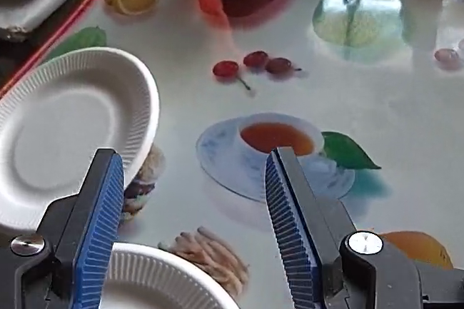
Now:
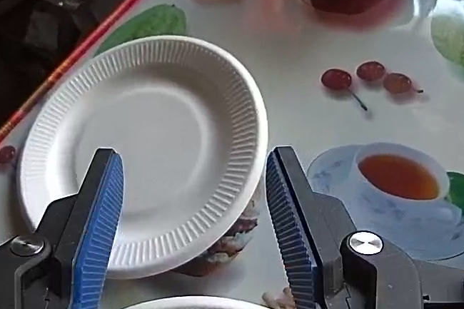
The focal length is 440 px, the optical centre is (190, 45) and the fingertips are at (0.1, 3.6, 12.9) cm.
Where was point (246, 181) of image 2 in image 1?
[138, 153]
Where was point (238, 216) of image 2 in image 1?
[132, 180]
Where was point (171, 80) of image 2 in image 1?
[89, 82]
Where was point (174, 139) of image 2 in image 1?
[89, 129]
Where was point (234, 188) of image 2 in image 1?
[131, 157]
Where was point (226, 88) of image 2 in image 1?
[130, 83]
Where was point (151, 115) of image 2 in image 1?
[73, 112]
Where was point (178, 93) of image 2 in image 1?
[94, 92]
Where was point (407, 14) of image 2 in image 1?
[294, 10]
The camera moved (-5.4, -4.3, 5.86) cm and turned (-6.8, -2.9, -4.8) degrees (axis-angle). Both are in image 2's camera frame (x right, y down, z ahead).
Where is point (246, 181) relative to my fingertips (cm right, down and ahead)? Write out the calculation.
Same point in image 1: (138, 153)
Lens distortion: small
With the camera's turn undone = (138, 153) rotated by (6.8, 2.9, 4.8) degrees = (155, 95)
Disparity in x = 155 - 246 = -91 px
Pixels from centre = 155 - 190 = -35 px
Depth = (focal length · move right - pixels from centre · move ahead) / disparity = (440 · (-5.4) - (-35) · 5.86) / (-91) = (-2376 - (-205.1)) / (-91) = -2170.9 / (-91) = 23.9 cm
Right of the camera ≈ 3.2 cm
Down from the camera ≈ 7.7 cm
From the fingertips = (right, down, depth) - fingertips = (3.2, 7.7, 23.9) - (0.1, 3.6, 12.9) = (3.1, 4.1, 11.0) cm
If I closed now, would that point be between the fingertips? no
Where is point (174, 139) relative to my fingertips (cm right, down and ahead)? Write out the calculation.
Same point in image 1: (89, 129)
Lens distortion: small
With the camera's turn undone = (89, 129) rotated by (6.8, 2.9, 4.8) degrees = (109, 68)
Disparity in y = 68 - 139 = -71 px
Pixels from centre = 68 - 45 = 23 px
Depth = (focal length · move down - pixels from centre · move ahead) / disparity = (440 · (-4.3) - 23 · 5.86) / (-71) = (-1892 - 134.78) / (-71) = -2026.78 / (-71) = 28.5 cm
Right of the camera = (x - centre x) · depth / focal length = (174 - 190) · 28.5 / 440 = -1.0 cm
Down from the camera = (y - centre y) · depth / focal length = (139 - 45) · 28.5 / 440 = 6.1 cm
From the fingertips = (right, down, depth) - fingertips = (-1.0, 6.1, 28.5) - (0.1, 3.6, 12.9) = (-1.1, 2.5, 15.6) cm
If I closed now, would that point be between the fingertips? no
